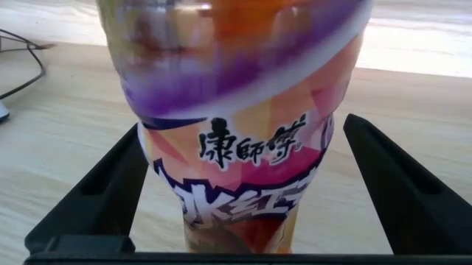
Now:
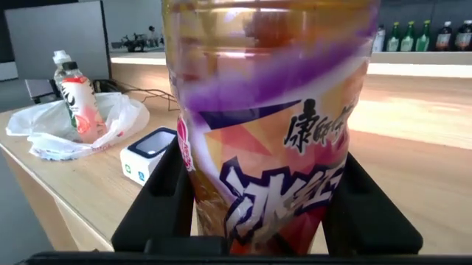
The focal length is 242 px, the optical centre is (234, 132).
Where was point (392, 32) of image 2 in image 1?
out of view
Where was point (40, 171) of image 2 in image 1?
out of view
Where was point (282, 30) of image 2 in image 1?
moved
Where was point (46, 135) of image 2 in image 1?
out of view
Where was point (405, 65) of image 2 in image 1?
out of view
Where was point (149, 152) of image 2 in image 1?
out of view
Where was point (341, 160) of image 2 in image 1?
on the gripper
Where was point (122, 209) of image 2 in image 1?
out of view
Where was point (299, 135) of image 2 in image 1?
on the gripper
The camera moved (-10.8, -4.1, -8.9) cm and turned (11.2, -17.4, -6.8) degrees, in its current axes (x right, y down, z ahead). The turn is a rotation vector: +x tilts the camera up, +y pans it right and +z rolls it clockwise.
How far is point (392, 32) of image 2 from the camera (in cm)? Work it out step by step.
In image 1: out of view, so can't triangulate
Estimated depth ≈ 150.7 cm
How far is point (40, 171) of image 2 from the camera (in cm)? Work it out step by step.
In image 1: out of view, so can't triangulate
Estimated depth ≈ 51.9 cm
